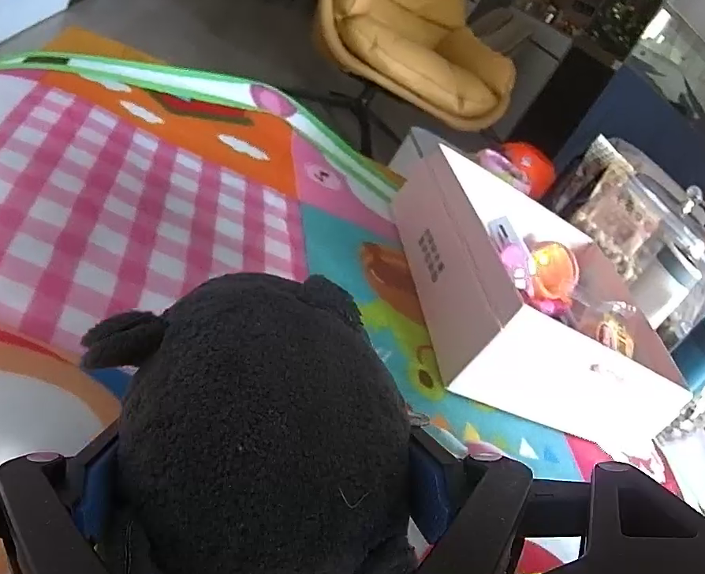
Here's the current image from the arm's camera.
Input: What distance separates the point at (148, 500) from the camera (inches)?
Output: It's roughly 3.7 inches from the lens.
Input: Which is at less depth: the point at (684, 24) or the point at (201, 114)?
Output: It's the point at (201, 114).
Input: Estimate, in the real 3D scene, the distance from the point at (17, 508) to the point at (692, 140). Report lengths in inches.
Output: I get 110.2 inches.
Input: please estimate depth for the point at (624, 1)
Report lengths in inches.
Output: I'd say 85.4 inches.
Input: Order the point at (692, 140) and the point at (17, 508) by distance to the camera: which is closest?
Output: The point at (17, 508), by the look of it.
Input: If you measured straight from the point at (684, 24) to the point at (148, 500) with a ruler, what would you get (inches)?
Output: 105.0 inches
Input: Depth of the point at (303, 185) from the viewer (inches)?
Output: It's roughly 16.6 inches from the lens.
